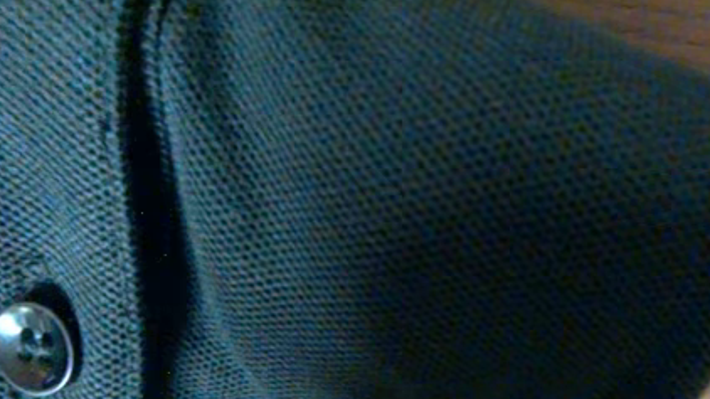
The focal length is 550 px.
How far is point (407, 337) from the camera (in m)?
0.076
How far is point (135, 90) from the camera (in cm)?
7.2
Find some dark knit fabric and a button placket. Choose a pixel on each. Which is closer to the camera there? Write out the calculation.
Dark knit fabric: at (369, 172), depth ≈ 6.8 cm
Button placket: at (32, 345), depth ≈ 8.8 cm
Comparison: 6.8 < 8.8
Answer: dark knit fabric
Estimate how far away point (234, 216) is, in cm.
7.4
